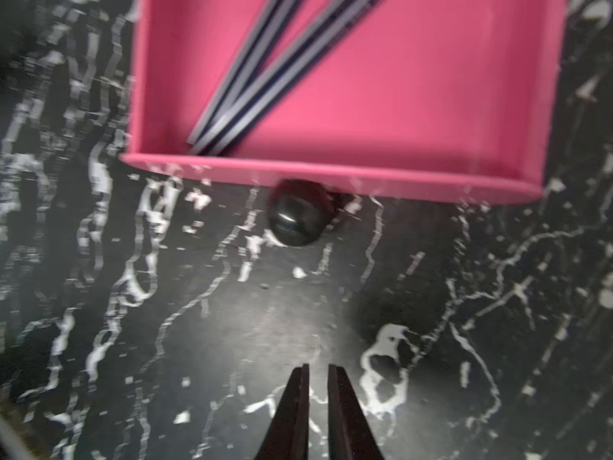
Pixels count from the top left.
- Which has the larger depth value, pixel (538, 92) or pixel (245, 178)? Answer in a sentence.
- Pixel (245, 178) is deeper.
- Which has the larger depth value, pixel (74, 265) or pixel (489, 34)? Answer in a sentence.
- Pixel (74, 265) is deeper.
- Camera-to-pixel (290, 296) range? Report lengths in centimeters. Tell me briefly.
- Approximately 14.2 cm.
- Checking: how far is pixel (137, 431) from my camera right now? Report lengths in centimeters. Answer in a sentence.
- I'd say 16.6 cm.
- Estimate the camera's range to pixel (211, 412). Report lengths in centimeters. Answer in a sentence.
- It's about 15.2 cm away.
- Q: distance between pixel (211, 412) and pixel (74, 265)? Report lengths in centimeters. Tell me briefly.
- Around 13.8 cm.
